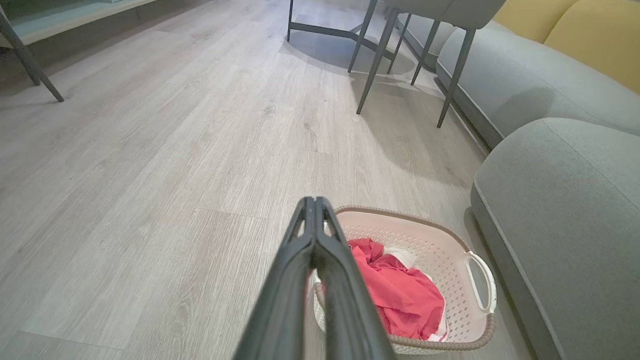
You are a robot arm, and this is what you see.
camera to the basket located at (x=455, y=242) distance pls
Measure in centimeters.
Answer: 49.8
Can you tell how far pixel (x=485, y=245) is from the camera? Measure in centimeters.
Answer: 67.6
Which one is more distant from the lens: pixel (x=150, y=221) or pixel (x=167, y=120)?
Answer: pixel (x=167, y=120)
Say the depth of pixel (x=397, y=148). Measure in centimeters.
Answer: 94.3
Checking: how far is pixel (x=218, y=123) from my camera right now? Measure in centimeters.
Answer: 87.3
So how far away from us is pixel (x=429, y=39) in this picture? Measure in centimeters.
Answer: 129.4
